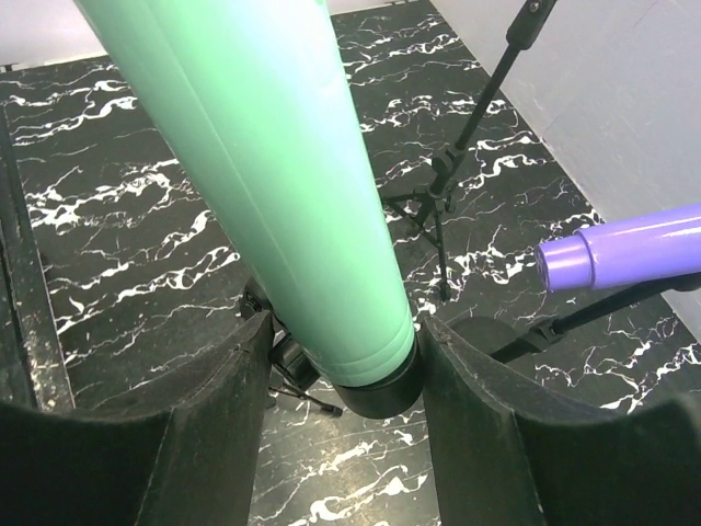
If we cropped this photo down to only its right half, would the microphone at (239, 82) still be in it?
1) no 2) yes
1
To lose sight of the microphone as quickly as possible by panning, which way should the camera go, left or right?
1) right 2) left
1
